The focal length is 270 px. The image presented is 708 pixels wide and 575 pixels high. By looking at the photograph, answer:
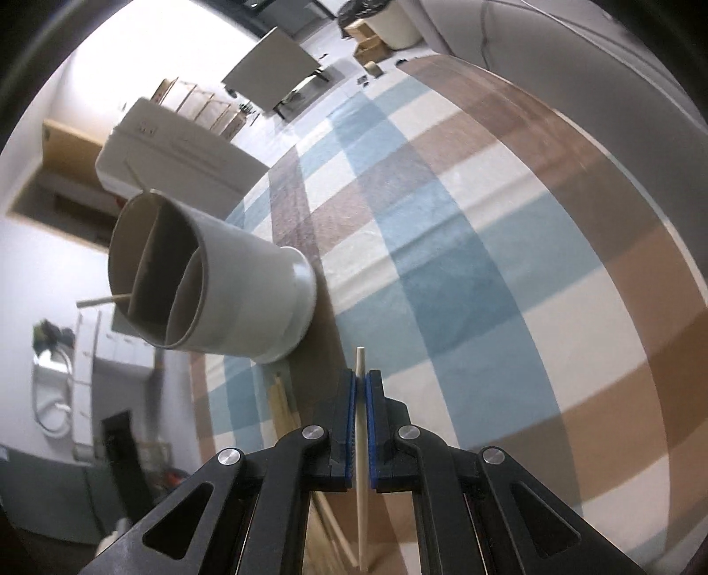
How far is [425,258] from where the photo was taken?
0.617 ft

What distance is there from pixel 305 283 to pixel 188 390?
1.367 meters

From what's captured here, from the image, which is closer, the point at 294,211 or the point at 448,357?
the point at 448,357

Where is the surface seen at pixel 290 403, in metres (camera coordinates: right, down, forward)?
(-0.065, 0.087, 0.233)

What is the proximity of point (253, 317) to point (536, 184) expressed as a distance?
22.5 centimetres

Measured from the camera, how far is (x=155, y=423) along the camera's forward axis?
5.056 feet

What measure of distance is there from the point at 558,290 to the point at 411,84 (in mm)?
290

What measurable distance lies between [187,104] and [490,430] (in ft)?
9.289

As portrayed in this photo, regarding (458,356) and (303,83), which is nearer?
(458,356)

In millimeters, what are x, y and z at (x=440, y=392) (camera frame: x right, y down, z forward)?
(49, 53, 160)

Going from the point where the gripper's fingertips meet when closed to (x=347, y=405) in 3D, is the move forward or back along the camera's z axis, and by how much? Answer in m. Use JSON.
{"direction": "back", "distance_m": 0.039}

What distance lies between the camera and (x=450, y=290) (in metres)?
0.172

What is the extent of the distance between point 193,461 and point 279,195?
4.610ft

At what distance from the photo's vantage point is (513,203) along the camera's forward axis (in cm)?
15.6

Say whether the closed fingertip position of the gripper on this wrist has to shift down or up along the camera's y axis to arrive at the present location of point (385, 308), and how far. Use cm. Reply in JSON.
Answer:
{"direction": "up", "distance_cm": 3.6}

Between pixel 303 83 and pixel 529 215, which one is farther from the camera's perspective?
pixel 303 83

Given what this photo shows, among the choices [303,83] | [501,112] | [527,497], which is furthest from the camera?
[303,83]

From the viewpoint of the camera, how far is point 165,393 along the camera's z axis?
1.430 m

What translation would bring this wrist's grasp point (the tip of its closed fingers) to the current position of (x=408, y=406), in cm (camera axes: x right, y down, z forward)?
(3.0, 2.9, 4.0)

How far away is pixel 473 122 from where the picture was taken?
7.32 inches

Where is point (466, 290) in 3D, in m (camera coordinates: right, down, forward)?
(0.067, -0.011, 0.166)

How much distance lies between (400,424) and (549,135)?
22.8 cm

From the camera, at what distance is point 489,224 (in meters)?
0.165

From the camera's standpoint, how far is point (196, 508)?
43 mm

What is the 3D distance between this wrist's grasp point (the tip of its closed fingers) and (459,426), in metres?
0.071

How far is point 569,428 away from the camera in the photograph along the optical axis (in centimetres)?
10.8

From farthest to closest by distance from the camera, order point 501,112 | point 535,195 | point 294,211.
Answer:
point 294,211 → point 501,112 → point 535,195
